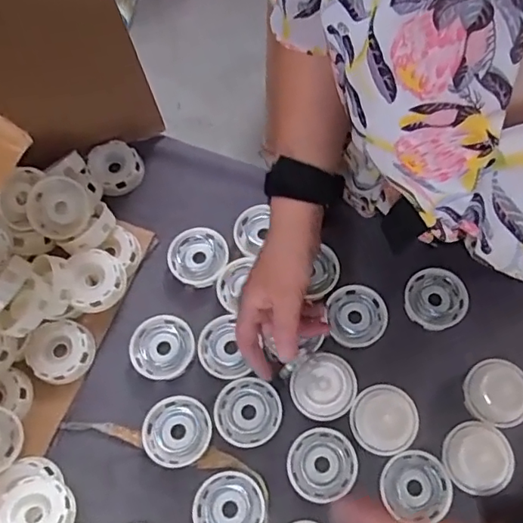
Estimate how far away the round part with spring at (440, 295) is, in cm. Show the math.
Edge pixels: (403, 299), (469, 299)
True span ≈ 6.7 cm
Span in pixels = 469 - 403 = 66 px
Focal length ≈ 540 px
Depth = focal length · true span / span in pixels = 540 · 6.7 / 66 = 54.8 cm
